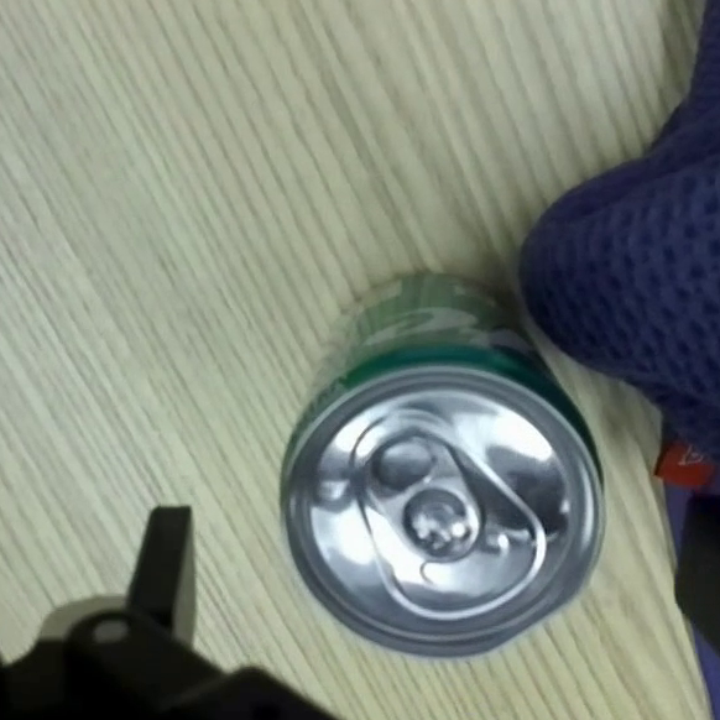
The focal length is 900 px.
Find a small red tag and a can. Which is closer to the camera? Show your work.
Small red tag: at (685, 468), depth ~ 23.0 cm
Can: at (443, 521), depth ~ 15.3 cm
Compare the depths: 15.3 < 23.0
Closer: can
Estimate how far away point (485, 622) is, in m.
0.16
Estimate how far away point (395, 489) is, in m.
0.15
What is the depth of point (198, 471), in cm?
26.9
